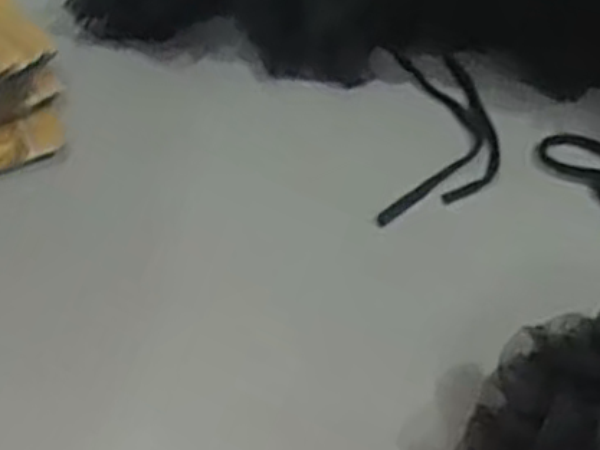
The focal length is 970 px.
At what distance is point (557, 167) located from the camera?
655mm

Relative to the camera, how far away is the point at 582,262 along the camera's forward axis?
0.601 metres

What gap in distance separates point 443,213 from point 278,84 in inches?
6.59

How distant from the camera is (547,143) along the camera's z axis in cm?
67.0

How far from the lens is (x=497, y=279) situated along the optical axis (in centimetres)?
59.9

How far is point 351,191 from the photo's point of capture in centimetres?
64.3

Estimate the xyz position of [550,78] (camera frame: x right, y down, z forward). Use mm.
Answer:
(177, -106, 706)

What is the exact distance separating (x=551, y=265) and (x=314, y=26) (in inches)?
9.26

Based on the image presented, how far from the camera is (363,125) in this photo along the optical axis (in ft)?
2.237

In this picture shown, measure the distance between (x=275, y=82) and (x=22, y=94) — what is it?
7.45 inches

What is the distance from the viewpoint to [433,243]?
62.0 cm

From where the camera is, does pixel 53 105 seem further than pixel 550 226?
Yes

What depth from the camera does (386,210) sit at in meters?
0.634

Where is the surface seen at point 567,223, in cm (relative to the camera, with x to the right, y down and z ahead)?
(16.5, -0.2, 62.2)

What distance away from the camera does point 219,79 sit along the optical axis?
2.378ft

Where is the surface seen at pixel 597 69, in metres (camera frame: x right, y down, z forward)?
(0.204, -0.108, 0.686)

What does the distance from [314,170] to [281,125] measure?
0.048 m

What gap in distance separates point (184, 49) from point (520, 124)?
26.3 cm

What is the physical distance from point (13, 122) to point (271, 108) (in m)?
0.188
